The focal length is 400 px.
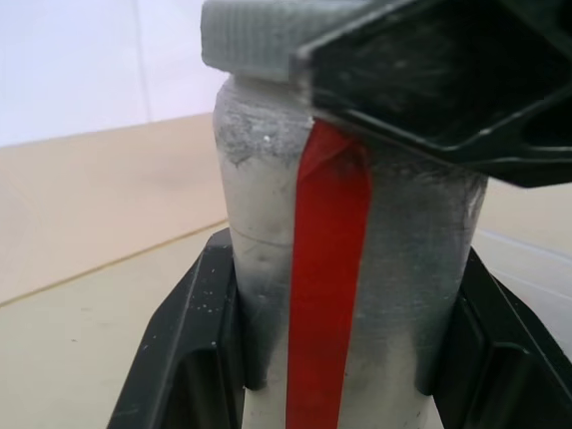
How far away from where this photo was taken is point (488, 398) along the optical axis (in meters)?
0.061

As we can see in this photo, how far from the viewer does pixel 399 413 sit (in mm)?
73

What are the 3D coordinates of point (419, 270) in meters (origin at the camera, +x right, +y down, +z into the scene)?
(0.020, 0.008, 0.058)

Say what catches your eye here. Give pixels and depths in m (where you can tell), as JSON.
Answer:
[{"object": "clear plastic box", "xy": [558, 282]}, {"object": "silver-grey jar", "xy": [407, 261], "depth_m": 0.057}]

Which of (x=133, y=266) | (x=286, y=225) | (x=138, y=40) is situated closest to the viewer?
(x=286, y=225)

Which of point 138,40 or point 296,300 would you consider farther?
point 138,40

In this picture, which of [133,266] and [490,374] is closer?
[490,374]

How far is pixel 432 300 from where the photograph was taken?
0.062 metres

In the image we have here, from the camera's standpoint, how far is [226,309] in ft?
0.206

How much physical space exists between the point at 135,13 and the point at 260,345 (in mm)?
710

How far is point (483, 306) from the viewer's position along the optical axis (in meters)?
0.063

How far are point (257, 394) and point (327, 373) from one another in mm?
17

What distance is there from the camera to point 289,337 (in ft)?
0.208

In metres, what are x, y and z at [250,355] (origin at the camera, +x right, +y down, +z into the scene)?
(-0.006, 0.026, 0.072)

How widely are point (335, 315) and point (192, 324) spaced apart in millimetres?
22

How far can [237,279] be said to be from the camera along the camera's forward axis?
0.069 meters

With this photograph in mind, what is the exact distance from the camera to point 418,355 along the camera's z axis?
0.066 m

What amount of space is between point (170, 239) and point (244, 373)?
267 mm
